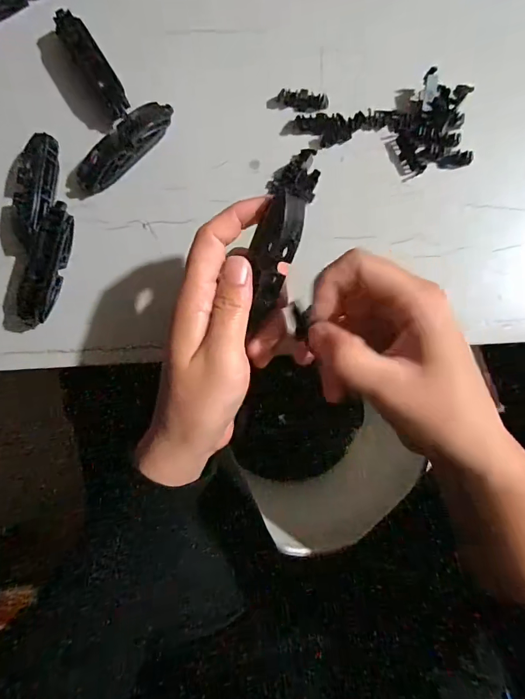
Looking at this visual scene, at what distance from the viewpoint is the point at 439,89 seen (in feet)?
0.89

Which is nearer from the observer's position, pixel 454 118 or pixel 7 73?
pixel 454 118

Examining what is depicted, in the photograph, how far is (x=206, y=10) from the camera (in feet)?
0.93

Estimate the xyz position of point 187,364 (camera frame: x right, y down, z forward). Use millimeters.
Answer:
(-36, 7, 190)

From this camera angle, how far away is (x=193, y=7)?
0.28m

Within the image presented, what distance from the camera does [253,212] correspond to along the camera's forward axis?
0.690 feet

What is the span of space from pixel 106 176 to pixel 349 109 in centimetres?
17.2

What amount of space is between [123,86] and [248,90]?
0.09 m

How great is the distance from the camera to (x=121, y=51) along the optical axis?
0.27 metres

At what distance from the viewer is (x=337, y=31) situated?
0.28 meters

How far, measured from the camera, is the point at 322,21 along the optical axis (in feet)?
0.93

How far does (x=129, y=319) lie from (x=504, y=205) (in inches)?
10.86

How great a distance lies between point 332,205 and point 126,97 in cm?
15.6

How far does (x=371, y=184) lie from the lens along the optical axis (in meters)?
0.28

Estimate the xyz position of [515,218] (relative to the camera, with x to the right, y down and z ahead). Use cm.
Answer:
(17.8, -9.2, 27.8)

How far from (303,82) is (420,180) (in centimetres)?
10.9

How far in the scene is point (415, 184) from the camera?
0.28m

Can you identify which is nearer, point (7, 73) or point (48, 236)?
point (48, 236)

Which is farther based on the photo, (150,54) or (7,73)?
(7,73)

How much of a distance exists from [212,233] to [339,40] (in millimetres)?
196

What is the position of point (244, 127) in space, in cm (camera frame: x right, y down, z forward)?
(-1.2, -15.7, 27.9)
